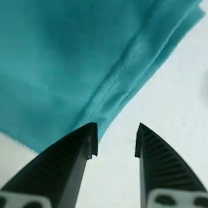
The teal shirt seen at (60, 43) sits 7 in from the camera.
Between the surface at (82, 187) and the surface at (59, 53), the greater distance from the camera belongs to the surface at (82, 187).
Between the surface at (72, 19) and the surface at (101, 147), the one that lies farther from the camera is the surface at (101, 147).
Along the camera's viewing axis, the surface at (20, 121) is 7 in out.
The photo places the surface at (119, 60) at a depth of 7 in.
